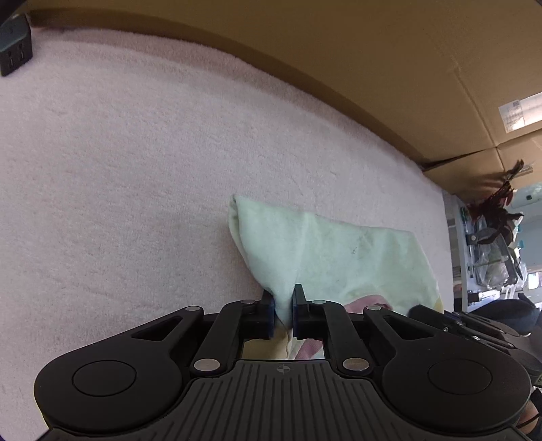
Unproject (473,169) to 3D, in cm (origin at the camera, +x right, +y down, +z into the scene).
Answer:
(37.8, -11.4, 37.7)

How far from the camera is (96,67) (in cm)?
13.5

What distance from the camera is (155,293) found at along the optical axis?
146 millimetres

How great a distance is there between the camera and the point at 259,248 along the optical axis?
0.14 m

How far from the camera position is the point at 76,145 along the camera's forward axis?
127mm

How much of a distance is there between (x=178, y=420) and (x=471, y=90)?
1.212ft

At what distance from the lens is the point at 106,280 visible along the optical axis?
12.9 cm

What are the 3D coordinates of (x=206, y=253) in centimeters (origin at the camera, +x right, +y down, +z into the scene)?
(-5.0, 1.7, 17.0)

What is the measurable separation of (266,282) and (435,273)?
33.6cm

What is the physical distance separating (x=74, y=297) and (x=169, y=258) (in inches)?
2.84

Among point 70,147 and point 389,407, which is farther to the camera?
point 70,147

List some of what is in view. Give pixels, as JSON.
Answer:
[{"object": "pale mint-green garment", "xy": [338, 251]}]

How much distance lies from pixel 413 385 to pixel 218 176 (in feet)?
0.58

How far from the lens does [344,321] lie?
0.08 meters

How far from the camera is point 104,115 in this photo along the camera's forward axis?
140 mm

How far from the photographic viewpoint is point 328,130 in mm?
278

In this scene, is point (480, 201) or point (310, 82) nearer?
point (310, 82)

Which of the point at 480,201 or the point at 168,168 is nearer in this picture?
the point at 168,168
